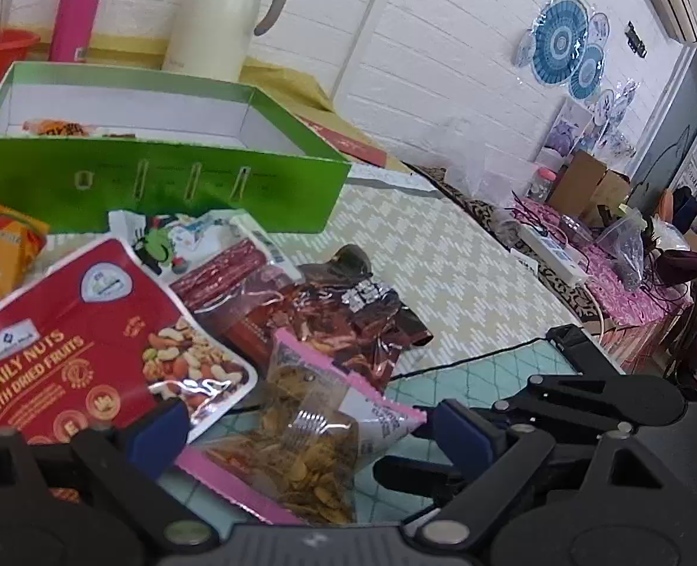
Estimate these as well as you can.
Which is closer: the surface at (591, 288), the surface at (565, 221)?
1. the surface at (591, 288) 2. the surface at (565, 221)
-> 1
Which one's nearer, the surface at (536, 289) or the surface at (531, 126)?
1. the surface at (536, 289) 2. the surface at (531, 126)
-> 1
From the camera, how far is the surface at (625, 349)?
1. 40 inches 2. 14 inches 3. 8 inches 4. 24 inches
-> 1
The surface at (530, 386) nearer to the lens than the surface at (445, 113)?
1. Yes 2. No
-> 1
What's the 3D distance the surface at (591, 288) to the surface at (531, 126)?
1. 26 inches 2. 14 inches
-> 1
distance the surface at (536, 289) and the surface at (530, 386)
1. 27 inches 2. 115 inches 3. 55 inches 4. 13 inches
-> 4
